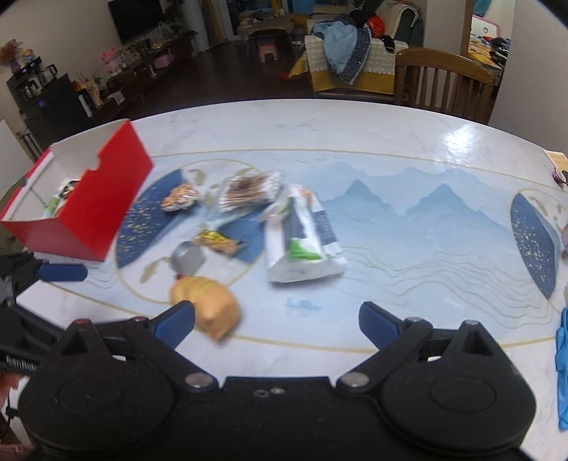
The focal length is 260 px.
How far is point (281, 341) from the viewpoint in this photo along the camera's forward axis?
24.4 cm

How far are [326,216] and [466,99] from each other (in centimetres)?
100.4

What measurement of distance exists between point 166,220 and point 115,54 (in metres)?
3.342

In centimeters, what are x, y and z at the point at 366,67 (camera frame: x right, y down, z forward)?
(59.2, -117.7, 142.0)

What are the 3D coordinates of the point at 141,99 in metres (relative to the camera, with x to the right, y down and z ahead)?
(-1.665, -1.740, 2.552)

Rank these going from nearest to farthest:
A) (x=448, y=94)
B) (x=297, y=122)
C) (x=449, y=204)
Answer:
1. (x=449, y=204)
2. (x=297, y=122)
3. (x=448, y=94)

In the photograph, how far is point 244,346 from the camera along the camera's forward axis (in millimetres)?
245

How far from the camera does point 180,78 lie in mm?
2776

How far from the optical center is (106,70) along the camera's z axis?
2.074m

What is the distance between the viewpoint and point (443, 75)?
72.2cm

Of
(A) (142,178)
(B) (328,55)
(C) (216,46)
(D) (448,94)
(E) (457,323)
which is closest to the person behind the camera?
(E) (457,323)

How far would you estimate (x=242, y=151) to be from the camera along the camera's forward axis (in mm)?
414

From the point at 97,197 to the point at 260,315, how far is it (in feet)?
0.914

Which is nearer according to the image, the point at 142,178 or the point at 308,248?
the point at 308,248

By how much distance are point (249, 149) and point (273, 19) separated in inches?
143.79

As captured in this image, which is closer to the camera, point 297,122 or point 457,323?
point 457,323

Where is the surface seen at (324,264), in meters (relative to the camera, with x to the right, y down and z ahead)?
(0.043, 0.020, 0.245)

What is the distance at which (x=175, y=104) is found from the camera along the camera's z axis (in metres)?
2.270

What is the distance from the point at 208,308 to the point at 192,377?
0.171 m

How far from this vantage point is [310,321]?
0.251 m

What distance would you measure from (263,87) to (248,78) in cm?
37.2

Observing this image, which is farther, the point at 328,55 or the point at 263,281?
the point at 328,55

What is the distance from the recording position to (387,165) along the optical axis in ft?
1.181
